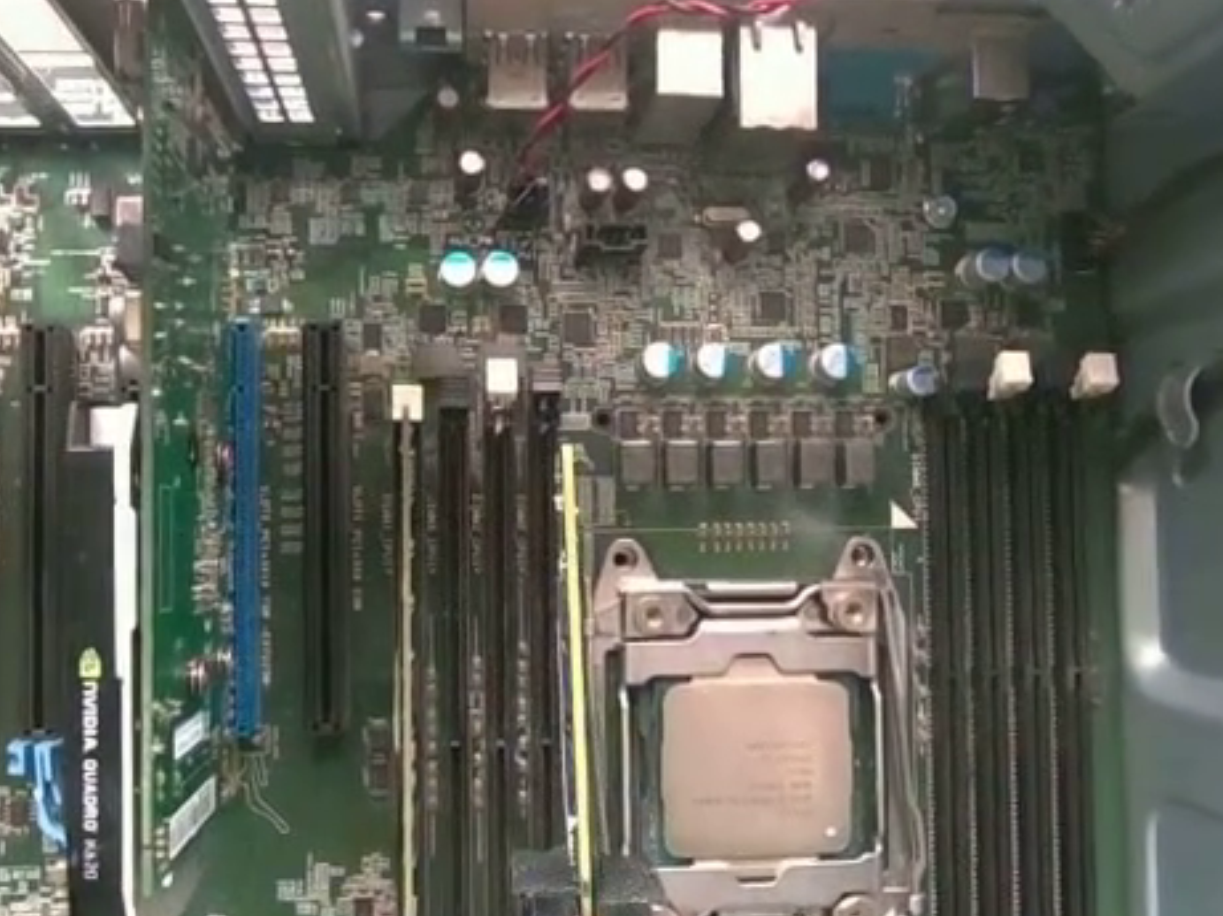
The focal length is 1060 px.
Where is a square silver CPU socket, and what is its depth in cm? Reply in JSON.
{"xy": [760, 755], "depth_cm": 23.6}
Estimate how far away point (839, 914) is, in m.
0.24
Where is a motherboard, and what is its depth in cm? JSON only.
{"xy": [163, 481], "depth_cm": 17.4}
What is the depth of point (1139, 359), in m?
0.24
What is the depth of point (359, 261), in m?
0.24
